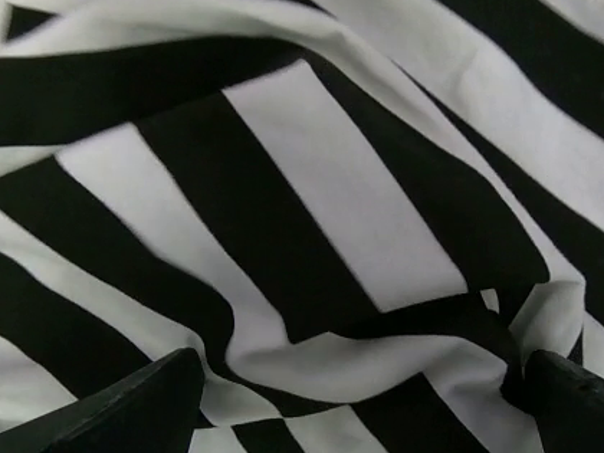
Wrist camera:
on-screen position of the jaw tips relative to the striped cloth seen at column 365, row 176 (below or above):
below
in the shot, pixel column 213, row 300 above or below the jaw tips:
above
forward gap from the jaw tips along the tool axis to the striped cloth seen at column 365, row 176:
21 millimeters
